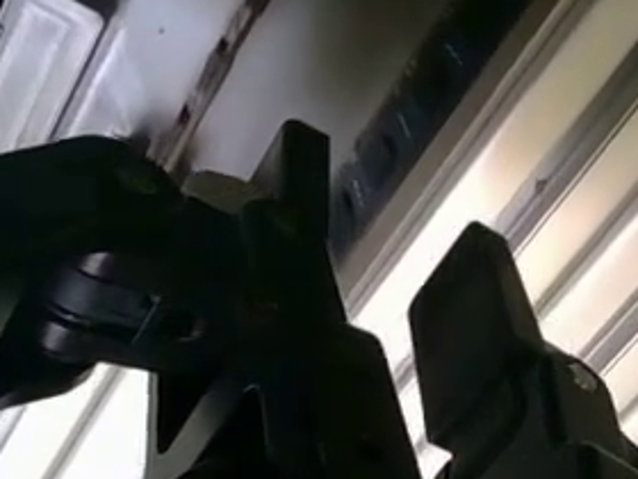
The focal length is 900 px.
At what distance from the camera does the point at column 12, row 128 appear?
17.5 cm.
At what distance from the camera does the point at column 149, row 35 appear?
17.4 cm.
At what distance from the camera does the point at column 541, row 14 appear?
18.0 cm.
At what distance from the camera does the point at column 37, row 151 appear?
10.3 cm.
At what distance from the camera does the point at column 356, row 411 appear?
8.4 cm.
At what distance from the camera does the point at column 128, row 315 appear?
10.1 cm.
